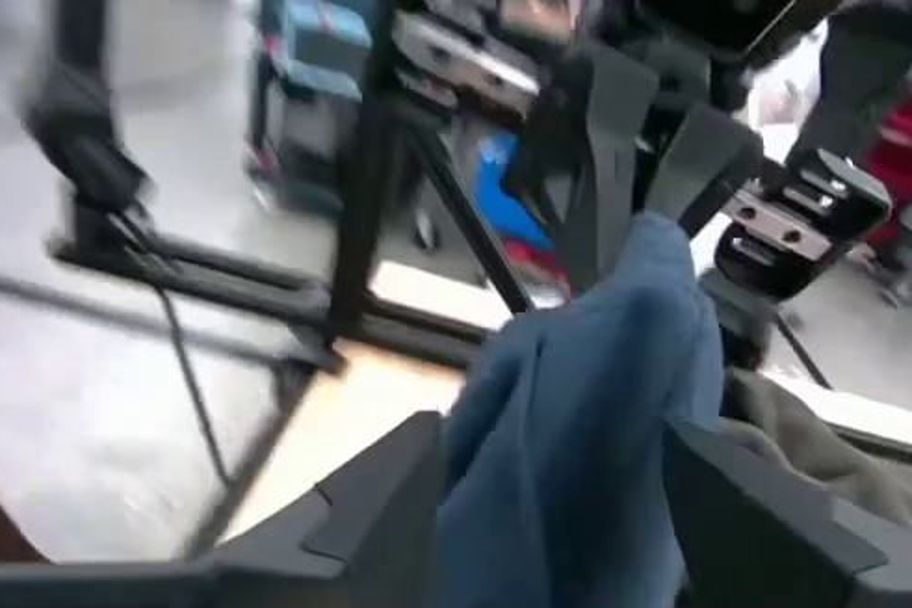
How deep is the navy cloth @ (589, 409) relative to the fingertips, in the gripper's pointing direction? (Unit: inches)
0.2
